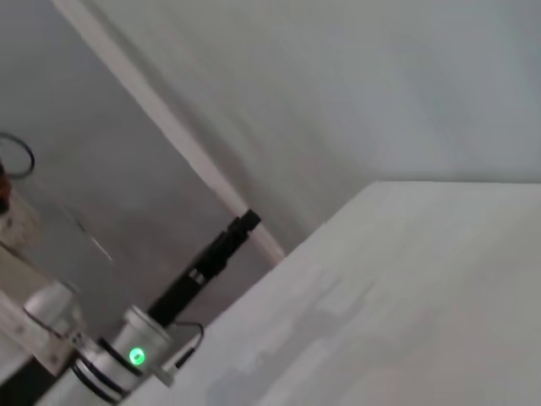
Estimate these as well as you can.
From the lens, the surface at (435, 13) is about 49 centimeters away.
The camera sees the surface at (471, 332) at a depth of 41 centimeters.
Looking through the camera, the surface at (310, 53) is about 72 centimeters away.
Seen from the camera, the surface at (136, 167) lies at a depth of 167 centimeters.
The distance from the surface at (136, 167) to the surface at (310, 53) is 108 centimeters.
